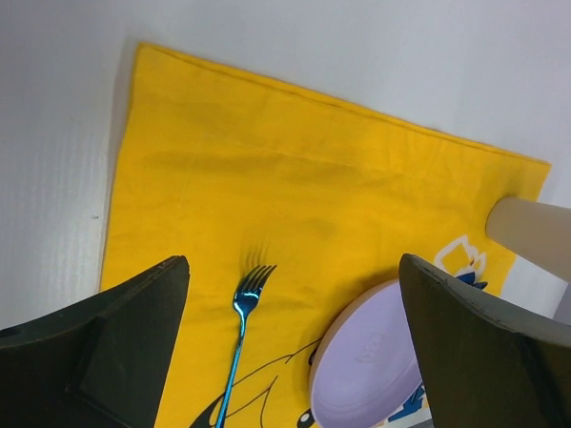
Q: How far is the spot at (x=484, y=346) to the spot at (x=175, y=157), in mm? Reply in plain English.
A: The direct distance between the spot at (x=484, y=346) and the spot at (x=175, y=157) works out to 210 mm.
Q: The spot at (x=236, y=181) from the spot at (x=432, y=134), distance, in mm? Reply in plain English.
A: The segment joining the spot at (x=236, y=181) and the spot at (x=432, y=134) has a length of 209 mm.
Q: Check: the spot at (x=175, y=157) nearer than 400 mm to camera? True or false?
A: true
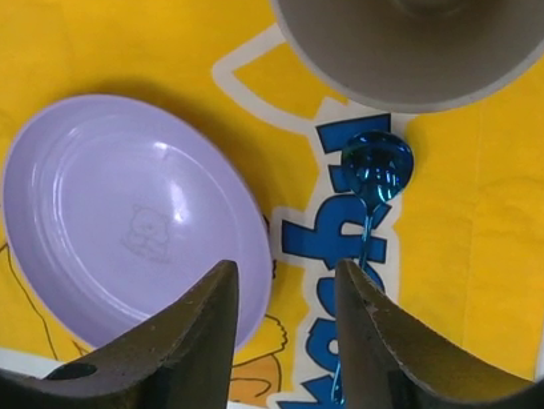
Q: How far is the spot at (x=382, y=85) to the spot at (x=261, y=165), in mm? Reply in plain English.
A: The direct distance between the spot at (x=382, y=85) and the spot at (x=261, y=165) works out to 159 mm.
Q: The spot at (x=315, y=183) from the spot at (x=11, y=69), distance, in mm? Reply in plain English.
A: The segment joining the spot at (x=315, y=183) and the spot at (x=11, y=69) has a length of 217 mm.
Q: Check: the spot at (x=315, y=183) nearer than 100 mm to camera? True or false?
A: false
